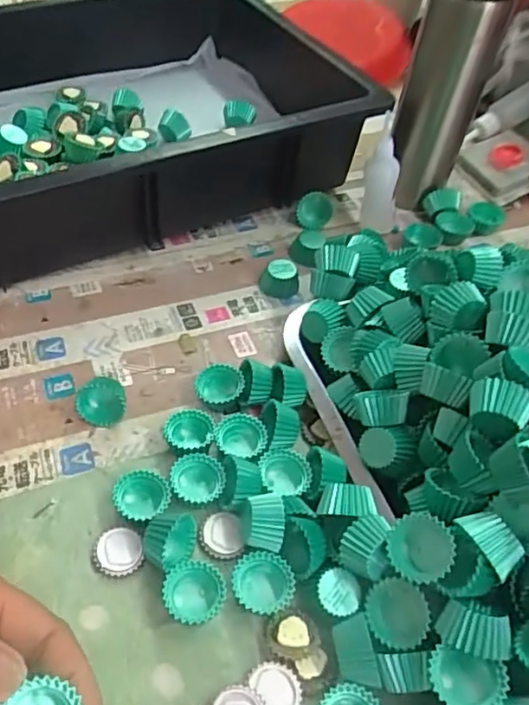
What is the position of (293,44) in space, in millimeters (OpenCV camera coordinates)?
(28, -322, 624)

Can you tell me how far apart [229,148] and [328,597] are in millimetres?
316

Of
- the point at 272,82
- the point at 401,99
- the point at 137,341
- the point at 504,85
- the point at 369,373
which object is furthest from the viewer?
the point at 272,82

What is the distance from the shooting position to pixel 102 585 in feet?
1.022

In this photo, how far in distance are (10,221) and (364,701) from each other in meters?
0.347

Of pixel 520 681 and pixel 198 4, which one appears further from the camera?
pixel 198 4

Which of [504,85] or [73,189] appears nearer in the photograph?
[73,189]

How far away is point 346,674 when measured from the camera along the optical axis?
0.939ft

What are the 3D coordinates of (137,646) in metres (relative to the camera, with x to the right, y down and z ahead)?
(-0.065, 0.150, 0.294)

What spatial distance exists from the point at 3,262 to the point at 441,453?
1.051ft

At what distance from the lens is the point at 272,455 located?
364 mm

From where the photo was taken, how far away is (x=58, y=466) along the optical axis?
35.6 cm

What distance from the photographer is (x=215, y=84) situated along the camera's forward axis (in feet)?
2.243

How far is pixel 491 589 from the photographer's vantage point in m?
0.285

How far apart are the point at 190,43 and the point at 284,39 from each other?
11.8 cm

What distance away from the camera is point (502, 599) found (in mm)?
290

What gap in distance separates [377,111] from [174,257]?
20.2cm

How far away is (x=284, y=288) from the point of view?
1.553ft

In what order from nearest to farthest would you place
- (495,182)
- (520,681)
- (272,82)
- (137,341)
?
(520,681) < (137,341) < (495,182) < (272,82)

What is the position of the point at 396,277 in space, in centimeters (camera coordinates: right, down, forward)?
(9.1, -5.3, 42.3)

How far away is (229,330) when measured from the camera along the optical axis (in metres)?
0.446

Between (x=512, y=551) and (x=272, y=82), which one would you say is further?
(x=272, y=82)

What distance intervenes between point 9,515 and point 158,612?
0.340 feet
